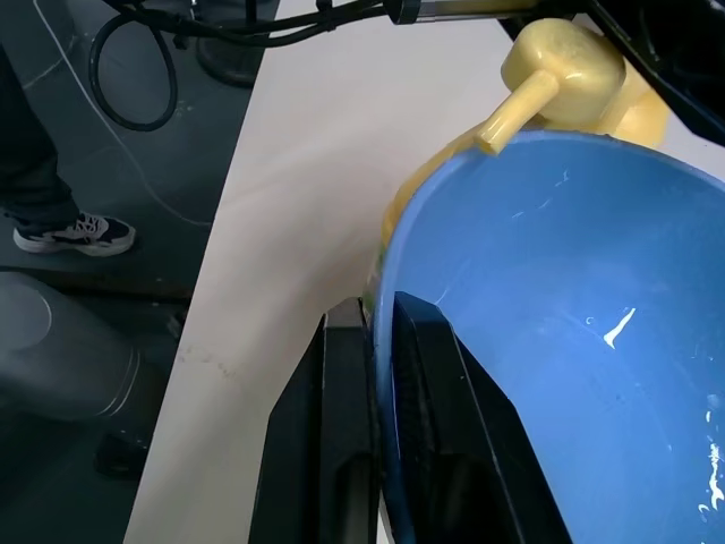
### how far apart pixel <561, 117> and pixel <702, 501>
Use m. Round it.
I get 0.12 m.

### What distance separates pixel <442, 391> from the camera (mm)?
It's 65 mm away.

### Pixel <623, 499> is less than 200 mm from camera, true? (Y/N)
Y

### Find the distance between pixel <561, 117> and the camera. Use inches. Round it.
Its depth is about 5 in.

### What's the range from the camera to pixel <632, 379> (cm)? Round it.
About 14 cm.

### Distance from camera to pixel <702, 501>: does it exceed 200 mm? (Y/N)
N

